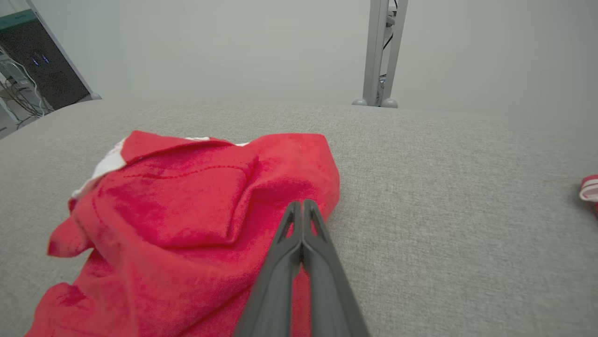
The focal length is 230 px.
greater camera distance (the garment at (186, 211), the grey post at (380, 51))	the grey post
the grey post at (380, 51) to the garment at (186, 211) dist	561 mm
the surface at (385, 125) depth (from camera)	275 mm
the surface at (517, 82) depth (from camera)	469 mm
range delta the surface at (239, 23) minus the surface at (172, 247)	434 mm
